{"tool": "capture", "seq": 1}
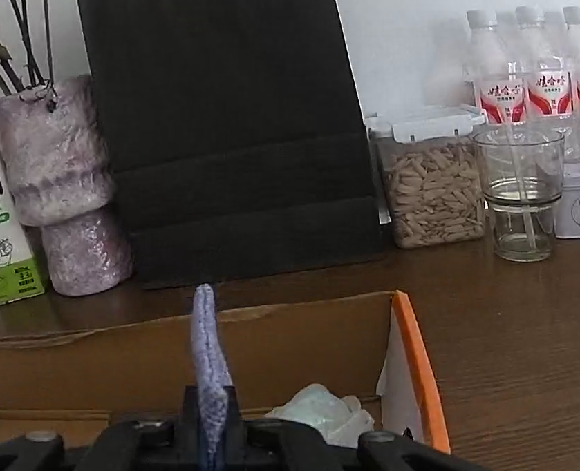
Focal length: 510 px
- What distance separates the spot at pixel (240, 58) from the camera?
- 458 millimeters
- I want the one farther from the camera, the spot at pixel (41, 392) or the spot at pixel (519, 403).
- The spot at pixel (41, 392)
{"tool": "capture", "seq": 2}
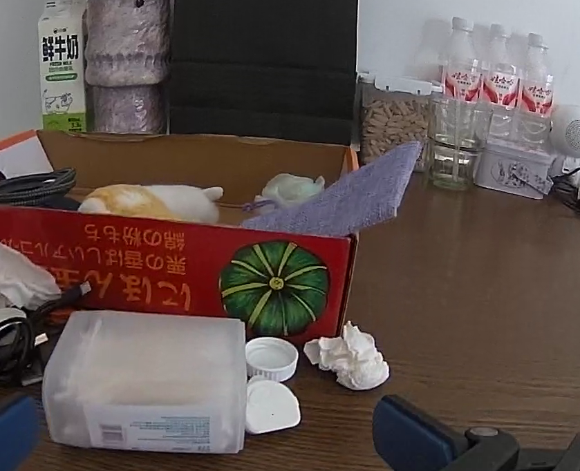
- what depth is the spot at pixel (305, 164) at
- 477 millimeters
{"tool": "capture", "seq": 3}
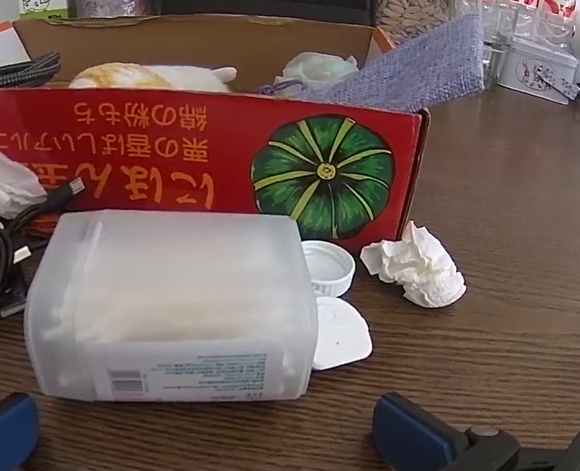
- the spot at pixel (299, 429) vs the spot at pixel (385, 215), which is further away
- The spot at pixel (385, 215)
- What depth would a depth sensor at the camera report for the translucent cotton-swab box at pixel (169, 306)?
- 136 millimeters
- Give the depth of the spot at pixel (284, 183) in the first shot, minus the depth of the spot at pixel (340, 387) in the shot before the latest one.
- 226 millimeters
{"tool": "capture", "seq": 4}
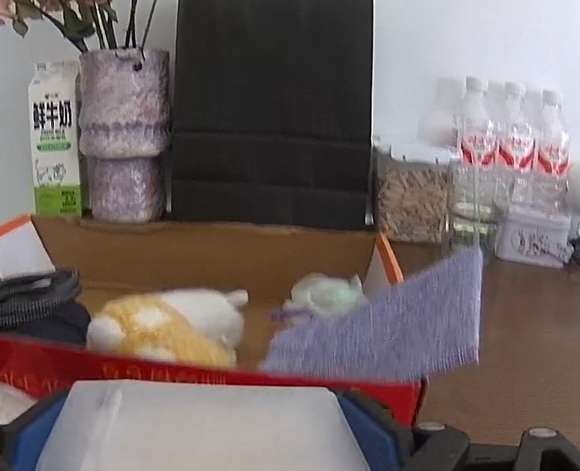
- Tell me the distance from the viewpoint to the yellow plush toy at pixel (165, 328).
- 281 millimeters
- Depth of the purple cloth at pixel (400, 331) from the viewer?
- 259 millimeters
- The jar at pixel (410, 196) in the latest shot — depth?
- 649 millimeters
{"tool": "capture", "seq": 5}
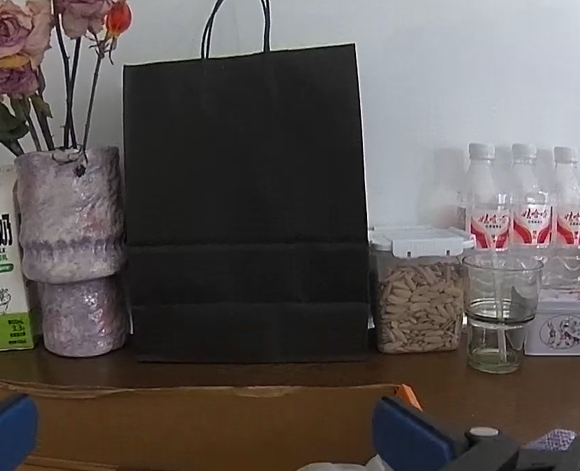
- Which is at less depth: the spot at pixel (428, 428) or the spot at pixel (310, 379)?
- The spot at pixel (428, 428)
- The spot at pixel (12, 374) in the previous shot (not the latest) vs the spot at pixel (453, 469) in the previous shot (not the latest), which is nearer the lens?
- The spot at pixel (453, 469) in the previous shot (not the latest)
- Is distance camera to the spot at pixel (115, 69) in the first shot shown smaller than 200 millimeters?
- No
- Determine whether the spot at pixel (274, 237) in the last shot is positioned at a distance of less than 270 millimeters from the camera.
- No
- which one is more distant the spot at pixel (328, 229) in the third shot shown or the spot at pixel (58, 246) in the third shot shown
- The spot at pixel (328, 229) in the third shot shown
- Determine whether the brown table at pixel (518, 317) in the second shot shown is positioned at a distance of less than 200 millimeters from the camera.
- No
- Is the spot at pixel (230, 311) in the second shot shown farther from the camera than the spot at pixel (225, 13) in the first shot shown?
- No
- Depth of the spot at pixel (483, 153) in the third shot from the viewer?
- 376 millimeters
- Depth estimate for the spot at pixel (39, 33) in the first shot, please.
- 479 millimeters
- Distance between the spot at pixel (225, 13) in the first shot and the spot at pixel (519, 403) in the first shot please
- 400 millimeters
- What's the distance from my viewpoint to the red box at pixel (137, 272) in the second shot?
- 279 millimeters
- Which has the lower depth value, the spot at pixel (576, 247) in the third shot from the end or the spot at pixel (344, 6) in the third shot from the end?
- The spot at pixel (576, 247) in the third shot from the end
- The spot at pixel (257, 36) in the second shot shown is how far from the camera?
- 655 millimeters
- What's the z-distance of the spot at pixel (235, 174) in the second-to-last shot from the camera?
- 654 millimeters
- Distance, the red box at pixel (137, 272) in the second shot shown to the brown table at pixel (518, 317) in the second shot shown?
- 265 millimeters
